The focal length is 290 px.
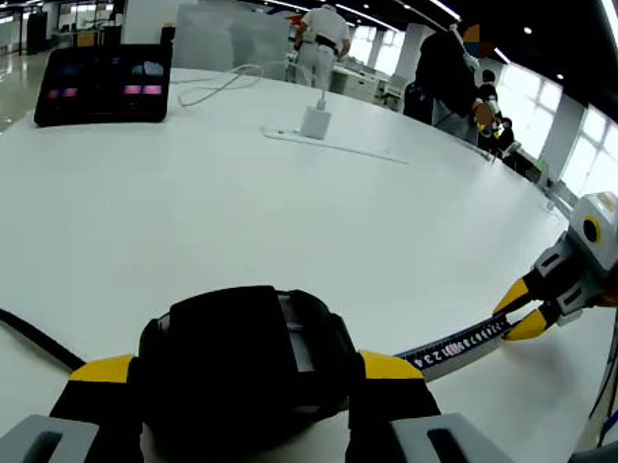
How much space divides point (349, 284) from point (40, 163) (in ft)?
1.18

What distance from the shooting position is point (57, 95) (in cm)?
28.1

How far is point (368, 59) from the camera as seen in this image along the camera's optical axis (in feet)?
18.18

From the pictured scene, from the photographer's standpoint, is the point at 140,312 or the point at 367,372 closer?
the point at 367,372

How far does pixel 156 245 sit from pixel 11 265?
0.405ft

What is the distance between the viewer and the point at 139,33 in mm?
2544

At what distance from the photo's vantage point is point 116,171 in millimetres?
249

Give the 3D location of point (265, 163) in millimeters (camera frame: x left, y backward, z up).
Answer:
(54, -358, 87)

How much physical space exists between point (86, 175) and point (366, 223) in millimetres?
307

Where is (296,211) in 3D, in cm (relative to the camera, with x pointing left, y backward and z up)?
(1.2, -29.1, 2.1)

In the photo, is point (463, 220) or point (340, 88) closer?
point (463, 220)

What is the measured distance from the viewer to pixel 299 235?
26.1cm

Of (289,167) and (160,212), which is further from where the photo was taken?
(289,167)

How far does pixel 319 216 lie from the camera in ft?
0.97

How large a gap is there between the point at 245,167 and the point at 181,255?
0.17m

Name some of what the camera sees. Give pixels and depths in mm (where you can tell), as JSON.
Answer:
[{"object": "black strap", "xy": [6, 321]}, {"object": "black tape measure", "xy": [246, 350], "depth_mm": 74}]

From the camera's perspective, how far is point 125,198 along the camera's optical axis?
0.22m

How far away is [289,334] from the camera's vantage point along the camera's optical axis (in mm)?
81
